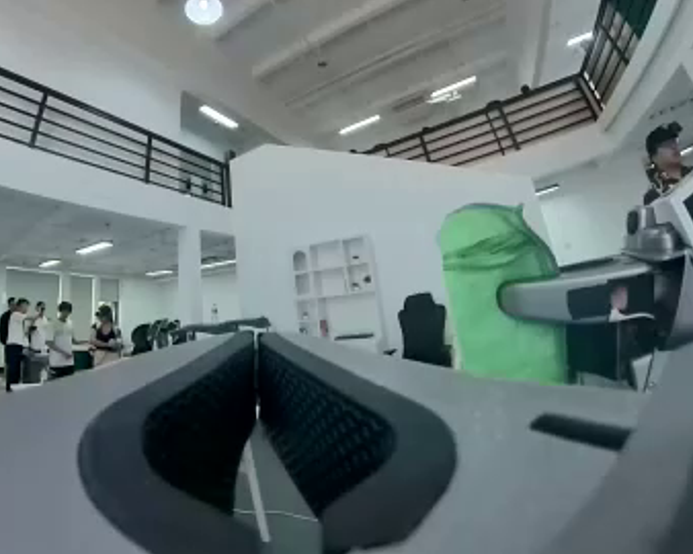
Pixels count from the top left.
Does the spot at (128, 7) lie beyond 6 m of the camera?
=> No.
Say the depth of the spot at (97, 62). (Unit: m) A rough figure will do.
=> 2.5
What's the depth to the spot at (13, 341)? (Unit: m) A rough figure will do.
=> 3.6
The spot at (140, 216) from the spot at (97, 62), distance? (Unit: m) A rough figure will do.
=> 2.3
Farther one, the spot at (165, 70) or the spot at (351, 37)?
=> spot at (351, 37)
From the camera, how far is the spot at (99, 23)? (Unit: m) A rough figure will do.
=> 2.3
